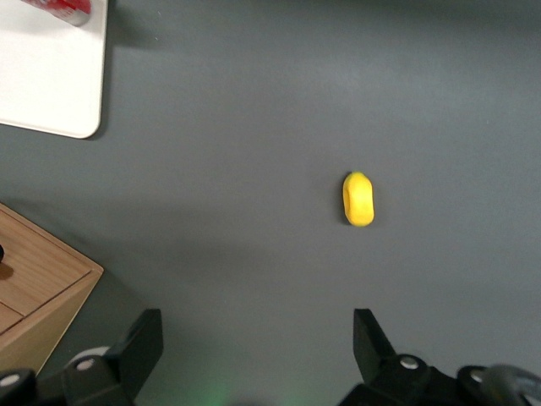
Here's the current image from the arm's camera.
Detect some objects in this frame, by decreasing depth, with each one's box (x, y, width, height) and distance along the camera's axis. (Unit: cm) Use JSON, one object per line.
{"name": "white tray", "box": [0, 0, 107, 139], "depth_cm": 48.8}
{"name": "yellow object", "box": [343, 172, 31, 55], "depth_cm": 48.5}
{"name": "wooden drawer box", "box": [0, 205, 103, 166], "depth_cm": 46.2}

